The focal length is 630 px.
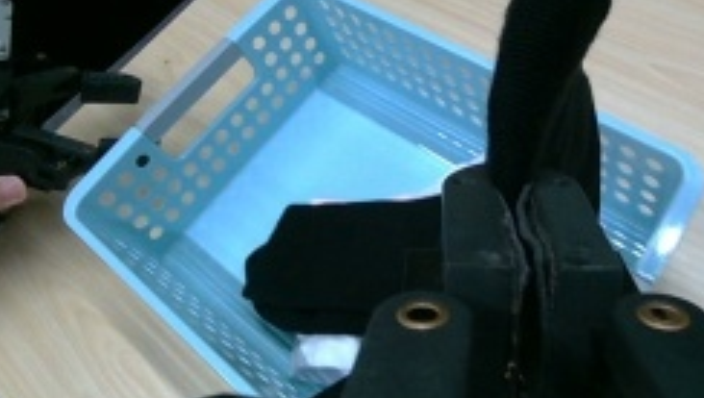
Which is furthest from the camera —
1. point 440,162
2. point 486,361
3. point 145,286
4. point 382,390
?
point 440,162

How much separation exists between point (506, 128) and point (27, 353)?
445 mm

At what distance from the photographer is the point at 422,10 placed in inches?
19.05

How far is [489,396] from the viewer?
3.24 inches

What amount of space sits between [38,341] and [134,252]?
4.32 inches

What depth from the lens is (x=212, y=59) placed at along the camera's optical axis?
0.407m

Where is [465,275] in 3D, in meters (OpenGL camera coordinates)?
(0.014, -0.010, -0.078)

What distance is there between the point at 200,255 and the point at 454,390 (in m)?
0.397

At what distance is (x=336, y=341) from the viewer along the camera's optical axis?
347mm

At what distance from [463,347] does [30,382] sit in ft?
1.461

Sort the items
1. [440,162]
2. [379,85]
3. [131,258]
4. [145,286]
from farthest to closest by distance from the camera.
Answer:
[379,85] → [440,162] → [131,258] → [145,286]

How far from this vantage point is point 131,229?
420 mm

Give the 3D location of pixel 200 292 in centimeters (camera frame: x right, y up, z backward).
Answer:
(-9.4, -6.0, -42.3)

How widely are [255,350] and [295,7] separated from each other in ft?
0.727

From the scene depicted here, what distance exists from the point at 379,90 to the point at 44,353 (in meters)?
0.283

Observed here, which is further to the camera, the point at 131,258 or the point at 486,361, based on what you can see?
the point at 131,258

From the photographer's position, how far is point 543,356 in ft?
0.256

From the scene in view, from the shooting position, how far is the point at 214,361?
0.306 m

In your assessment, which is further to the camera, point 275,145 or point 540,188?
point 275,145

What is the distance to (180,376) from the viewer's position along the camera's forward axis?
1.332 ft

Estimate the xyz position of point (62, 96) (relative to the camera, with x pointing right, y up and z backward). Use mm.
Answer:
(-205, 74, -484)

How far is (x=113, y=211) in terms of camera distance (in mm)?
405

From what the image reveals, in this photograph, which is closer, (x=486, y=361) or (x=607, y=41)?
(x=486, y=361)
